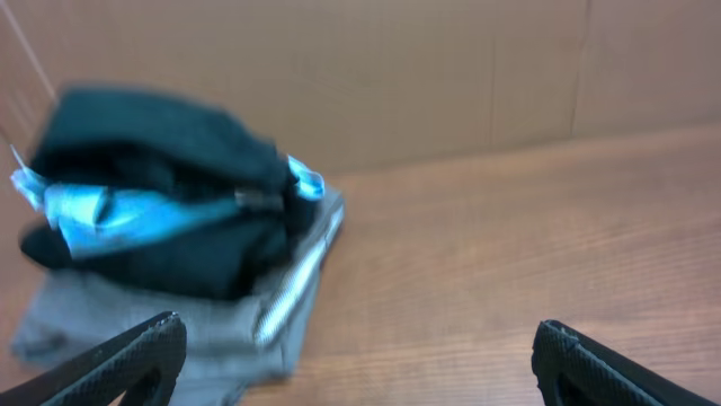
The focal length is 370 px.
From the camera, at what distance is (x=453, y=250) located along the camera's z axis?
15.88 inches

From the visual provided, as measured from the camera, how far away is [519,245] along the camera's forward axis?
39.7 cm

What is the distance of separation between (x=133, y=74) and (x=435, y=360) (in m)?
0.562

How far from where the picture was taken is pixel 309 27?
52.1 centimetres

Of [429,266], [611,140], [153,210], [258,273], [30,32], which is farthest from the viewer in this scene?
[611,140]

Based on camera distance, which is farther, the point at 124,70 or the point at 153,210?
the point at 124,70

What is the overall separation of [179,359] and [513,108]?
0.618m

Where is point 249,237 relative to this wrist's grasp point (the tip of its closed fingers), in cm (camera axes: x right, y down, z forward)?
(-8.7, -0.8, 19.0)

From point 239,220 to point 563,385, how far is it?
0.863ft

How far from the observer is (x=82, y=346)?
0.946 ft

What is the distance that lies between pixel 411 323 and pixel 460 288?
0.208 ft

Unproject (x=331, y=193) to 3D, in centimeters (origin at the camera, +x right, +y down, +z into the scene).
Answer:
(-3.9, -1.3, 46.6)

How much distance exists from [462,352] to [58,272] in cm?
34.2

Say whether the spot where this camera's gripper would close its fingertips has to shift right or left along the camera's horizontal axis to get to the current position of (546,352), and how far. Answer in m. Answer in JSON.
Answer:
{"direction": "right", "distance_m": 0.047}

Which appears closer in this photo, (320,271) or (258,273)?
(258,273)

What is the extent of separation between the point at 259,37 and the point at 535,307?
0.489 metres

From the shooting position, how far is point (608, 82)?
1.946 ft

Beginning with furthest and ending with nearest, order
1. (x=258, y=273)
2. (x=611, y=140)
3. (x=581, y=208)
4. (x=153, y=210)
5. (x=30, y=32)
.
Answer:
(x=611, y=140)
(x=30, y=32)
(x=581, y=208)
(x=258, y=273)
(x=153, y=210)

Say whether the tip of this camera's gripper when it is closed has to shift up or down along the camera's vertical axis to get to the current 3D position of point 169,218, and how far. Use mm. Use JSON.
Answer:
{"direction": "up", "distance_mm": 23}

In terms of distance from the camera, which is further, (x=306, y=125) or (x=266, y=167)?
(x=306, y=125)

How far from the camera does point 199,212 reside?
28.9 centimetres

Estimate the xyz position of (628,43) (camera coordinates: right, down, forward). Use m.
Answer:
(0.416, -0.251, 0.567)

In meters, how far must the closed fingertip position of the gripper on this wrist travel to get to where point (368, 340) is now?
0.230

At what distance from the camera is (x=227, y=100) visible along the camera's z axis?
1.846ft

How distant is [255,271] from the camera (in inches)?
11.54

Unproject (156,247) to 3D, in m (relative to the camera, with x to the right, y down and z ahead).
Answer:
(-0.154, 0.033, 0.272)

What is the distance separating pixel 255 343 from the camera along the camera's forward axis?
27.4 cm
